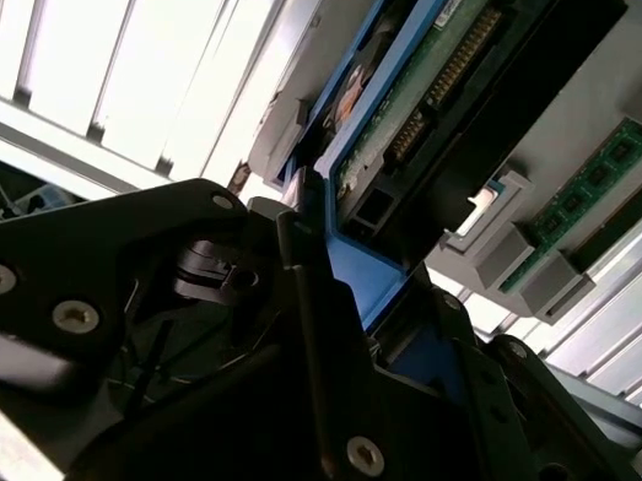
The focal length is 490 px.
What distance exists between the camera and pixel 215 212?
0.11 meters

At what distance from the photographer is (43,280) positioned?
0.07 m

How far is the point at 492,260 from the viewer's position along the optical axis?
0.29 meters

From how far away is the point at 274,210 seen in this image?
132 millimetres

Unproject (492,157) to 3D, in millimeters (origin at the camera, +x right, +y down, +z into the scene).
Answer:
(41, -20, 118)

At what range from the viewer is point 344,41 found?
0.766 feet

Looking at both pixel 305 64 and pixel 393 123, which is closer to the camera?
pixel 393 123

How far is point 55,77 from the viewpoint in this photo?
248 mm

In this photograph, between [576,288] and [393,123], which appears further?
[576,288]

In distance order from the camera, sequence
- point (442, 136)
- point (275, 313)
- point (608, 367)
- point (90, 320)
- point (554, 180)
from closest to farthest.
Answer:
1. point (90, 320)
2. point (275, 313)
3. point (442, 136)
4. point (554, 180)
5. point (608, 367)

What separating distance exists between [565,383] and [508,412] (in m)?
0.31

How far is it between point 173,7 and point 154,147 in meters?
0.07

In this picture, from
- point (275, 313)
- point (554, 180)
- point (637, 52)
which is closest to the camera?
point (275, 313)

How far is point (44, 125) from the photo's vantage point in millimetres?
259

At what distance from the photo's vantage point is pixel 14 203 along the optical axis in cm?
117.7

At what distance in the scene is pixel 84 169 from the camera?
27.4 centimetres

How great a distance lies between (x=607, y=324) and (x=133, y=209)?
0.33 meters

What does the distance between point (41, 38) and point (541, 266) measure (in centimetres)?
30.0

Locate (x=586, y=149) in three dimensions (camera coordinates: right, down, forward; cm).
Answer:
(13.9, -4.8, 25.7)

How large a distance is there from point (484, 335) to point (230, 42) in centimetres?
24.3

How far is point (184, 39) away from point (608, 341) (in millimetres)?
327

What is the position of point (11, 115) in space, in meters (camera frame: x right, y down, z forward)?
(-0.166, -0.067, 0.257)

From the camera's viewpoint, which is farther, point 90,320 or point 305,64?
point 305,64
